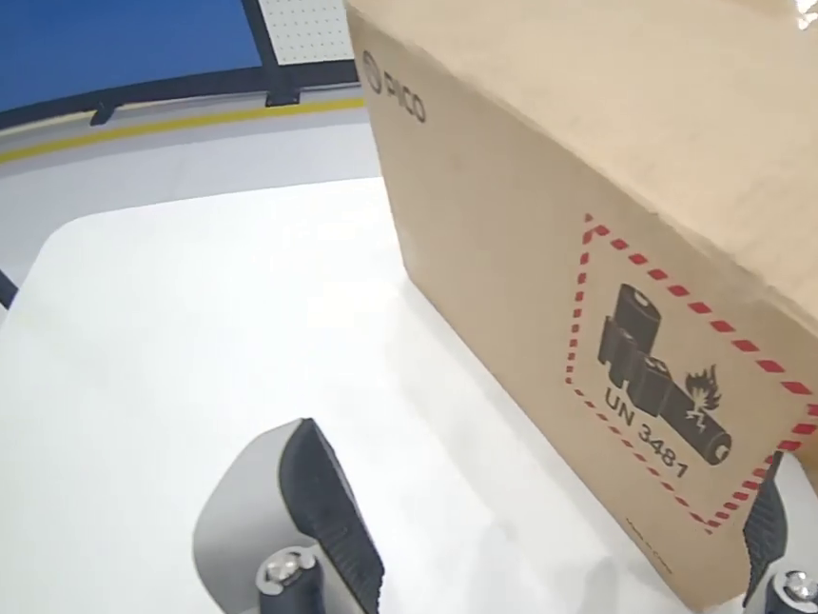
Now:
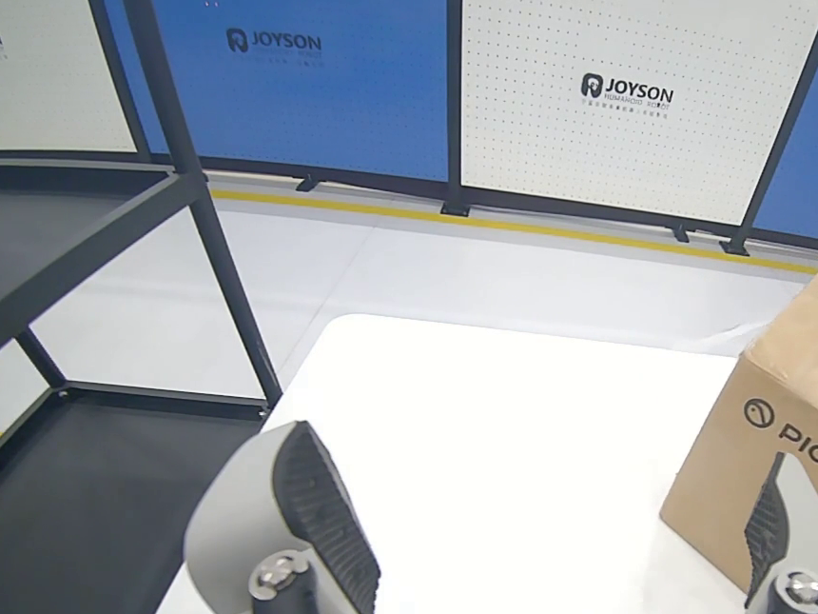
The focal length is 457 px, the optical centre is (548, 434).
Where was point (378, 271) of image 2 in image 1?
[210, 194]
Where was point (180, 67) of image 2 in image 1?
out of view
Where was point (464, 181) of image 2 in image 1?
[281, 59]
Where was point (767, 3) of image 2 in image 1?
out of view
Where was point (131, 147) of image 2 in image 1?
out of view
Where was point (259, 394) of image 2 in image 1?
hidden
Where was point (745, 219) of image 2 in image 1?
hidden
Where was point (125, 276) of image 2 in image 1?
out of view
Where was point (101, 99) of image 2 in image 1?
out of view
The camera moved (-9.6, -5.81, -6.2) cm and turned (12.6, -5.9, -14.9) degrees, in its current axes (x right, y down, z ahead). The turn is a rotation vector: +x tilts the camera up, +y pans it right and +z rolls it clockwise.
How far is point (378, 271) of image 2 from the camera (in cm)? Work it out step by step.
Same point in image 1: (210, 194)
Lens distortion: too large to triangulate
Depth by eye ≈ 182.2 cm
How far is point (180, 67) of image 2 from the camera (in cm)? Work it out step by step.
Same point in image 1: out of view, so can't triangulate
Depth by eye ≈ 182.2 cm
